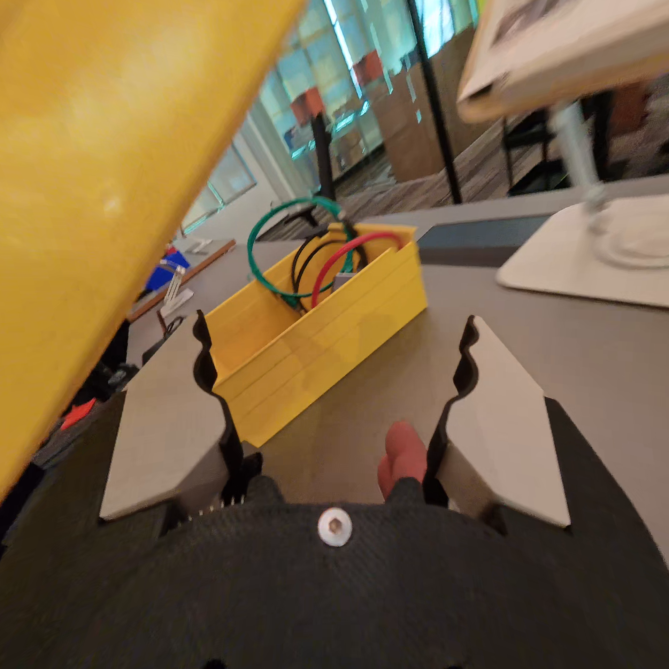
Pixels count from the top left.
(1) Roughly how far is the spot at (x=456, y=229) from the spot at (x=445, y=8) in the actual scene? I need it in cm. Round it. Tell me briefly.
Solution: The estimated distance from the spot at (x=445, y=8) to the spot at (x=456, y=229) is 539 cm.
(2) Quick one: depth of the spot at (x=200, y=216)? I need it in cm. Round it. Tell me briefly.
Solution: Seen from the camera, the spot at (x=200, y=216) lies at a depth of 465 cm.
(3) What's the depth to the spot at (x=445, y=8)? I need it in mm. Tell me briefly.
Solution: Looking through the camera, the spot at (x=445, y=8) is about 3704 mm away.
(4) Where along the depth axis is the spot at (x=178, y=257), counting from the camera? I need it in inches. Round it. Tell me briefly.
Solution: Seen from the camera, the spot at (x=178, y=257) lies at a depth of 70 in.
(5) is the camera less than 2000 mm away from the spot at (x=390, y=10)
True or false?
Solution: False.
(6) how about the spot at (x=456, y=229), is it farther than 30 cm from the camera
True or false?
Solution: True.
